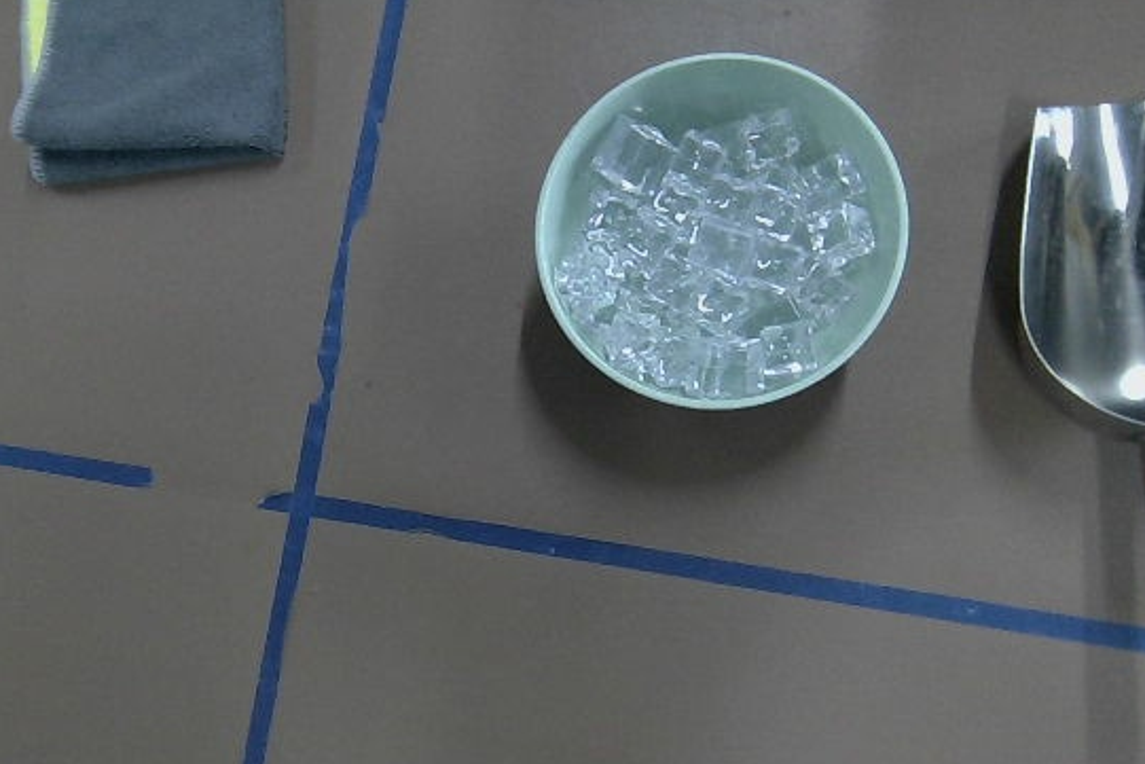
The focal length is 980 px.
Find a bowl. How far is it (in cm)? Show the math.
Position in the image: (549, 235)
Endpoints: (536, 231), (906, 231)
Span in pixels = 906 - 536 = 370 px
Real span ≈ 13.5 cm
Depth = focal length × real span / span in pixels = 980 × 13.5 / 370 = 35.8 cm
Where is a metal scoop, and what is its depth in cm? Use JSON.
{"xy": [1093, 267], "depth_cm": 37.4}
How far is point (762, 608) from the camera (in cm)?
40.3
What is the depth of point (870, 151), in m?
0.364
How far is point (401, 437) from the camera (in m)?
0.430
